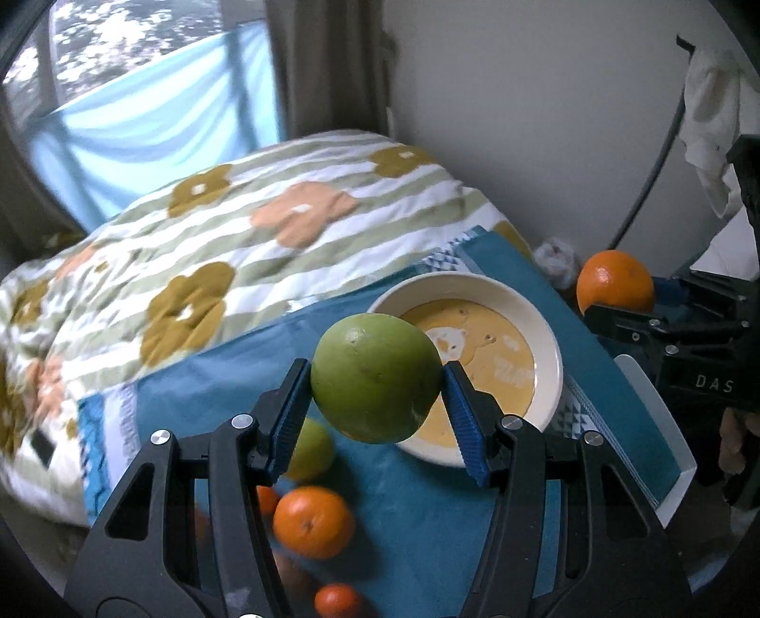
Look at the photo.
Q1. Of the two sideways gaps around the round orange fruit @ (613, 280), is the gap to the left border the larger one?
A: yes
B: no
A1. A

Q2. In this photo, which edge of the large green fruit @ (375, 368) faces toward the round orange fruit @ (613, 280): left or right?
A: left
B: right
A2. B

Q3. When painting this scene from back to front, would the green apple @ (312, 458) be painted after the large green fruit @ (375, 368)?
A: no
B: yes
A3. A

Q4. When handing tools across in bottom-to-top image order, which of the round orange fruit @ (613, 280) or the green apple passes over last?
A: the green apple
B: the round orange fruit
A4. B

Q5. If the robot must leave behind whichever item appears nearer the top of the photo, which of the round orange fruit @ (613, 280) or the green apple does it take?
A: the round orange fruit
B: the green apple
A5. B

